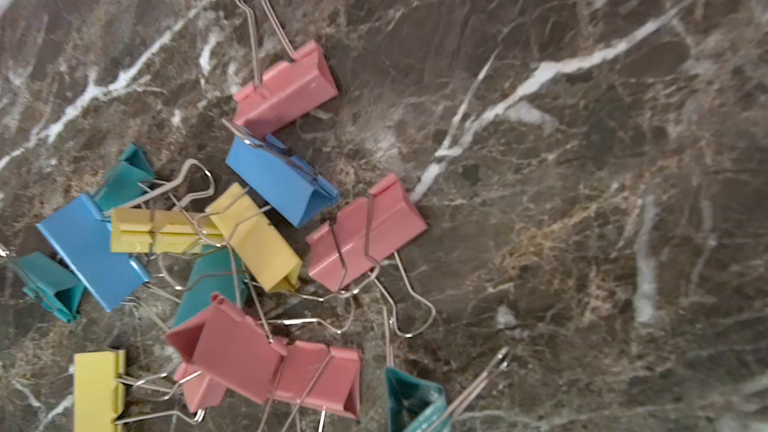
nearest to cam (the teal clip seen at [133, 172]|the yellow binder clip seen at [145, 231]): the yellow binder clip
breadth of the pink clip seen at [385, 207]: 28 mm
length (the pink clip seen at [385, 207]): 53 mm
the pink clip seen at [385, 207] z distance from camera: 179 mm
